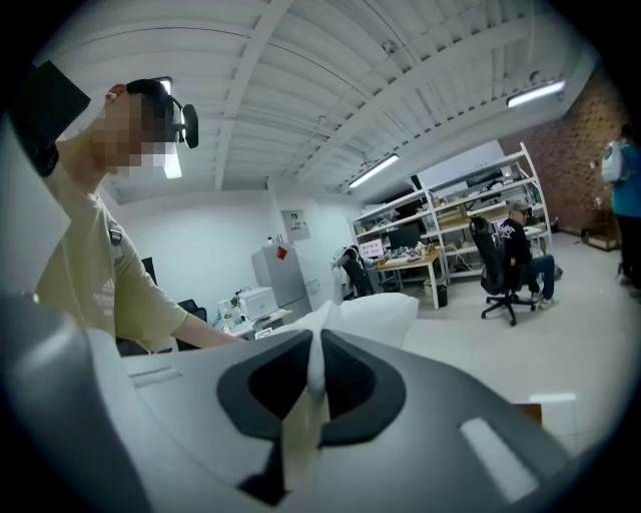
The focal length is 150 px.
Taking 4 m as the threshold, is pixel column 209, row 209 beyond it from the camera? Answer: Nope.
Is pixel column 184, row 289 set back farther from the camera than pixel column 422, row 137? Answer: Nope.
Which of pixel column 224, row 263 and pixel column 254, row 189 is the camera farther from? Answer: Pixel column 254, row 189.
